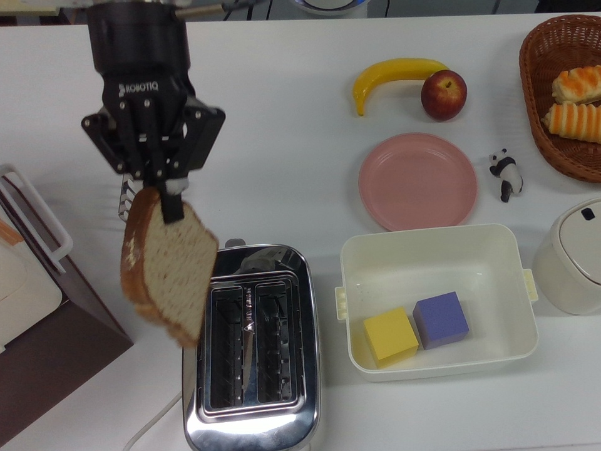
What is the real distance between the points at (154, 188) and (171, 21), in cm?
13.9
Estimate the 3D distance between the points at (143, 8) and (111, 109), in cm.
9.3
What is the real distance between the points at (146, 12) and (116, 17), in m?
0.022
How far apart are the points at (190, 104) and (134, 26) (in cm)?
6.8
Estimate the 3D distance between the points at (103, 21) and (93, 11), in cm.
1.2
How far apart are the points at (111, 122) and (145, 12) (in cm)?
10.7
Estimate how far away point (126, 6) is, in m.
0.418
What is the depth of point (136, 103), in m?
0.457
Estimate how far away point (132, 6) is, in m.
0.419
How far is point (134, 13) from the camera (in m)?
0.420
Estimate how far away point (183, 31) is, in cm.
45.3
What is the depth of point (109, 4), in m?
0.439
